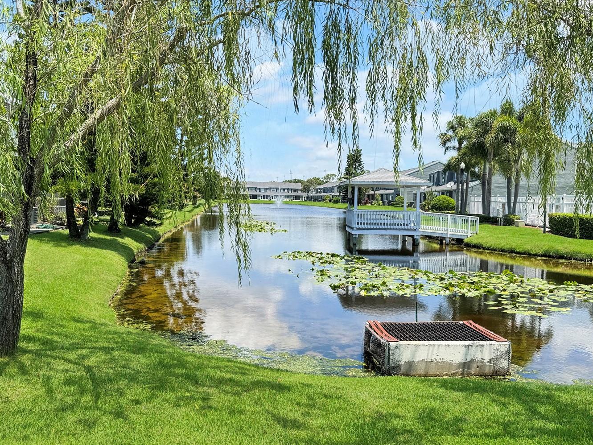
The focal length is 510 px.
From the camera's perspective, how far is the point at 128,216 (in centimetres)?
2419

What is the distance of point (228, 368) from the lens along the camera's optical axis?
257 inches

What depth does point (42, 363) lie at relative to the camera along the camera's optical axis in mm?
5548

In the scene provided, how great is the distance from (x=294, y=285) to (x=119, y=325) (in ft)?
19.3

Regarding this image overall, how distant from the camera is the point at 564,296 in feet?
43.2

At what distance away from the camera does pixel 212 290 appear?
44.4ft

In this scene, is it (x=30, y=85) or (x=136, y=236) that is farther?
(x=136, y=236)

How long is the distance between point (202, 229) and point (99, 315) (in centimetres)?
2698

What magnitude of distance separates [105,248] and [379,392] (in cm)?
1320

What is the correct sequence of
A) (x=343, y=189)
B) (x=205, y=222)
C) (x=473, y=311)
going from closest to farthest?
(x=473, y=311), (x=205, y=222), (x=343, y=189)

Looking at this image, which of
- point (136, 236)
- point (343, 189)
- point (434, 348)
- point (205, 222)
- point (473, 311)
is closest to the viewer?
point (434, 348)

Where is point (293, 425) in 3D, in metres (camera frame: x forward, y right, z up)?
(4.61, -0.03, -1.81)

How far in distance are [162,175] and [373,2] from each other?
9.04ft

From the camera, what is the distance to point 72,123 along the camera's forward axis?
4901 mm

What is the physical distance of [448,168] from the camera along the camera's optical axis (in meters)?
44.4

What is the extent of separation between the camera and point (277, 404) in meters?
5.11

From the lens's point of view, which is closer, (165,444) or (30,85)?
(165,444)

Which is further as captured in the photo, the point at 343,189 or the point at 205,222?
the point at 343,189

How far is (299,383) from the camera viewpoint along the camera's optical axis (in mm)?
6028

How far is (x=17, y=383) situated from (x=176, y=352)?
246 cm

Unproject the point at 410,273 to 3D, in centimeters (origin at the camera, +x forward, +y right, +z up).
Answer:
(1649, 369, -164)

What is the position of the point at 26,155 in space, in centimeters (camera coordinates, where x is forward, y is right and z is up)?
(507, -269, 67)

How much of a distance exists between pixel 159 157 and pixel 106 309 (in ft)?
19.4
